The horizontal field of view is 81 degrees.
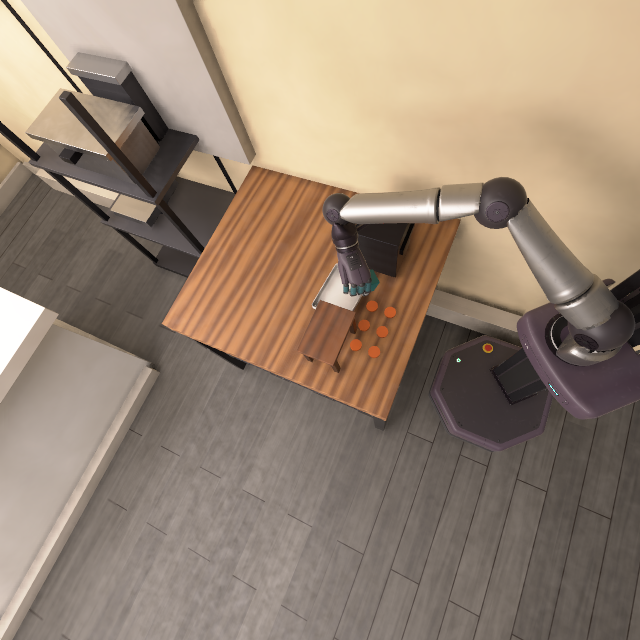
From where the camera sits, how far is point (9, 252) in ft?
9.36

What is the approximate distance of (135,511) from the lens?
2.07 m

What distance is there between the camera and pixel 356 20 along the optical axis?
0.93m

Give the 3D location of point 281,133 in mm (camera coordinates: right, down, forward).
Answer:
(-147, -714, 1427)

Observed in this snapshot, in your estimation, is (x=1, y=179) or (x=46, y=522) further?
(x=1, y=179)

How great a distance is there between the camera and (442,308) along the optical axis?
1.97 meters

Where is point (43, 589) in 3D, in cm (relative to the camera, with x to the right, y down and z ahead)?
(-148.5, 144.8, 200.2)

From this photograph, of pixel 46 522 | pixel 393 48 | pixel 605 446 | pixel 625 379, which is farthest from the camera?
pixel 46 522

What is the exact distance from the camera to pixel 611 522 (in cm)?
172.6

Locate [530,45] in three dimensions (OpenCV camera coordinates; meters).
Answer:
(0.466, -0.608, 0.825)

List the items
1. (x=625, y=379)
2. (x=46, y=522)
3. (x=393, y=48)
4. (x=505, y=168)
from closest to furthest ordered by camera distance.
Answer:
1. (x=625, y=379)
2. (x=393, y=48)
3. (x=505, y=168)
4. (x=46, y=522)

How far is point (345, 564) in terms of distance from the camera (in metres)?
1.83

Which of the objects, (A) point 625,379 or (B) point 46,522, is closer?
(A) point 625,379

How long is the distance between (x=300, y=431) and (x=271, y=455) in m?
0.20

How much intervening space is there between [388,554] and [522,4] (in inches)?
81.81

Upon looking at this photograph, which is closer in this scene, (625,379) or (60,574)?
(625,379)

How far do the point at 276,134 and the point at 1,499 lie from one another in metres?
1.99

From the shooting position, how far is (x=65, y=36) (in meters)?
1.34

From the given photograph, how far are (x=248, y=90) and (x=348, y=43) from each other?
1.467ft

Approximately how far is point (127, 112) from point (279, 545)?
205.9 centimetres

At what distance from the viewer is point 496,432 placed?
5.554ft

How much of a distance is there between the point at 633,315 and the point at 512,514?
142.5 cm

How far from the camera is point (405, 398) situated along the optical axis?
6.726 feet
